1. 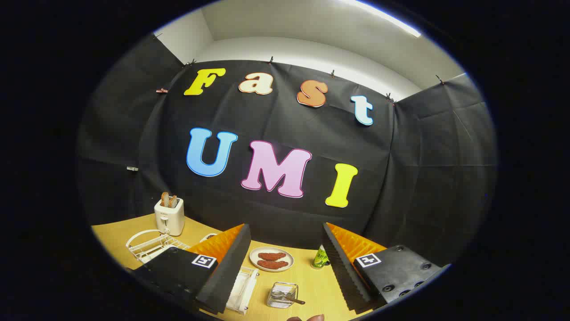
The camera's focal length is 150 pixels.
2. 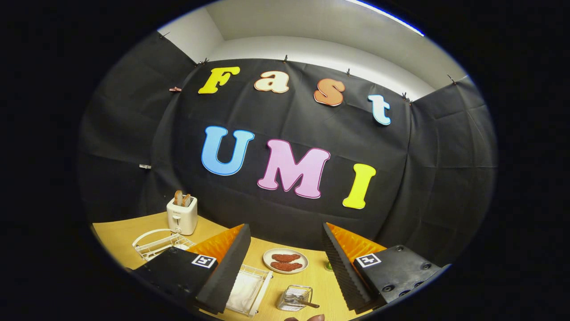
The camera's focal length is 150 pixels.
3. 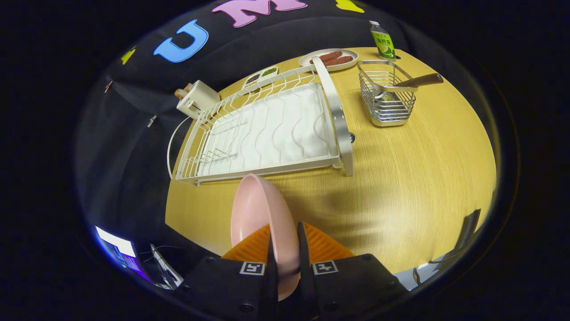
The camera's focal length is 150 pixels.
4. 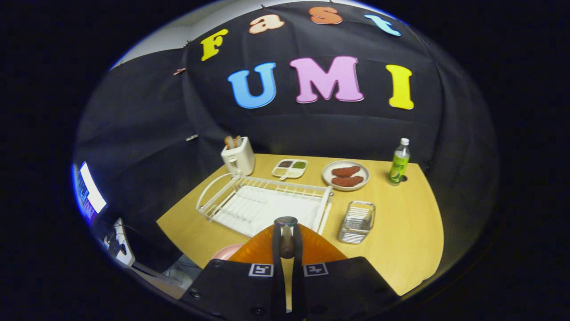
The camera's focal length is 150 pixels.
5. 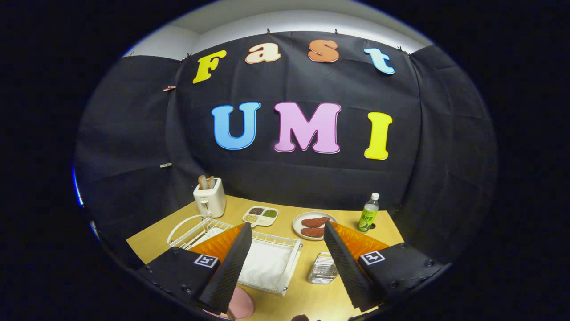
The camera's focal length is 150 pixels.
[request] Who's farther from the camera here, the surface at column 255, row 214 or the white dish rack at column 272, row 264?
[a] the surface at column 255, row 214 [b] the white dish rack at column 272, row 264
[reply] a
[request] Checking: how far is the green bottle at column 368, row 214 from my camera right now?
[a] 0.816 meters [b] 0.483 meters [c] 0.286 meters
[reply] b
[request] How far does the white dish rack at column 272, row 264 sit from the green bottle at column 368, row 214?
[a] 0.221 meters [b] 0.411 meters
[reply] b
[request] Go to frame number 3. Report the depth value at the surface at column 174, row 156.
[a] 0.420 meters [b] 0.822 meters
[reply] b
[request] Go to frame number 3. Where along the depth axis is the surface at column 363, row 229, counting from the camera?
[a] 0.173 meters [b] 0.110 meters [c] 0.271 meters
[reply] a
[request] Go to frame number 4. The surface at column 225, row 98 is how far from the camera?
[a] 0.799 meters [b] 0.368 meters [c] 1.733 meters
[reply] a
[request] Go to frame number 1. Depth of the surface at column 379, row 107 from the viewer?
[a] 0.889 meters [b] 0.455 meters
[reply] a
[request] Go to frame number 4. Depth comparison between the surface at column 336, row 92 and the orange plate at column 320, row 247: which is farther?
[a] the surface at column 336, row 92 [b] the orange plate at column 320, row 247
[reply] a
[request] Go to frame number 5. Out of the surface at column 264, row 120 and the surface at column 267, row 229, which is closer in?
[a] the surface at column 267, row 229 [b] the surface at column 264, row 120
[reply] a
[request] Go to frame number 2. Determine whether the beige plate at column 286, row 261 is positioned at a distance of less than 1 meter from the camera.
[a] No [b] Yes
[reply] b
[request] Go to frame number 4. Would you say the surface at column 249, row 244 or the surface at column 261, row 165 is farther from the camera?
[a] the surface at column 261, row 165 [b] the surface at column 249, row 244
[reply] a
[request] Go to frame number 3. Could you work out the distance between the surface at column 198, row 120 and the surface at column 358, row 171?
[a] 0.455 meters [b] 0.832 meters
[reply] a
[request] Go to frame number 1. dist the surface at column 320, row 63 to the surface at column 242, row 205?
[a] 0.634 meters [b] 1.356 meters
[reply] b
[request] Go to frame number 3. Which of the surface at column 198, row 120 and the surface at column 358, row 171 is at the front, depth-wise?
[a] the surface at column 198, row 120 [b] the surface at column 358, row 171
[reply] b
